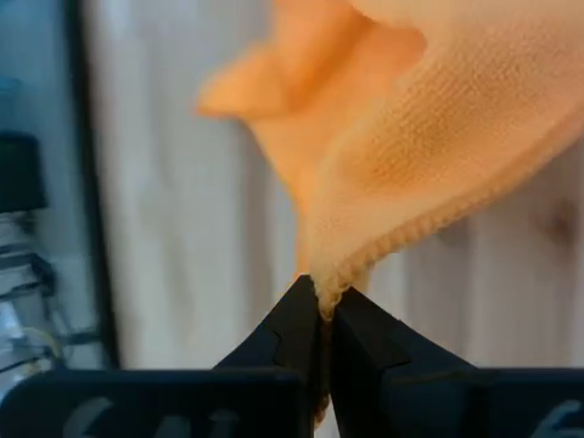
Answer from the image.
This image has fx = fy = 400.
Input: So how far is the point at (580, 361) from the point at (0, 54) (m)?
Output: 3.342 m
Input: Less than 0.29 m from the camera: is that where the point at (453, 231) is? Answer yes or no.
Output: yes
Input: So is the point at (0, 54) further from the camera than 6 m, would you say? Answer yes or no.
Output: no
